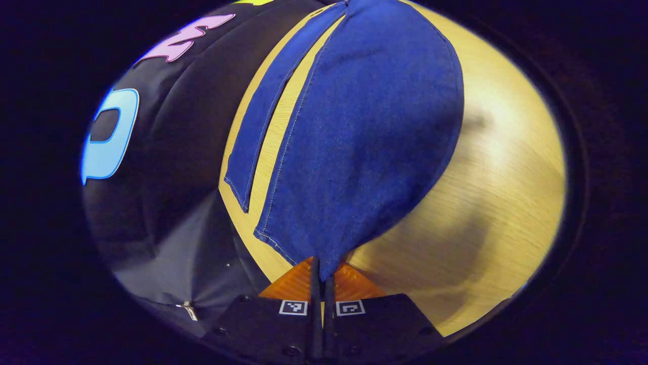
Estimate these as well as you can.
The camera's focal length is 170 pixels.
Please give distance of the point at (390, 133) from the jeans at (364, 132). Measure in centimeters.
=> Just about 2 centimeters.
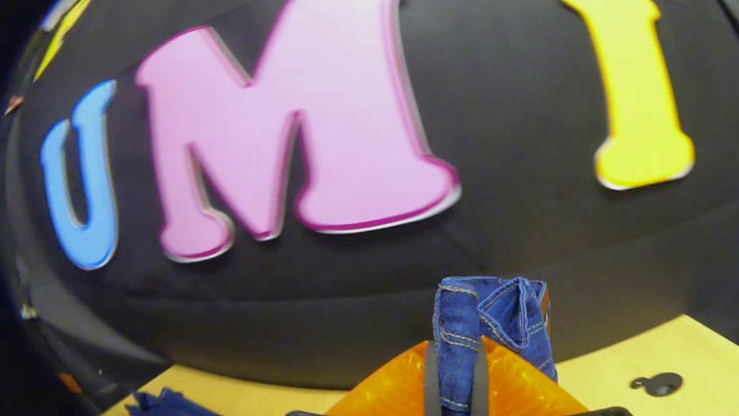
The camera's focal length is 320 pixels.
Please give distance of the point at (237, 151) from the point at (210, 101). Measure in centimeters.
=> Just about 9 centimeters.
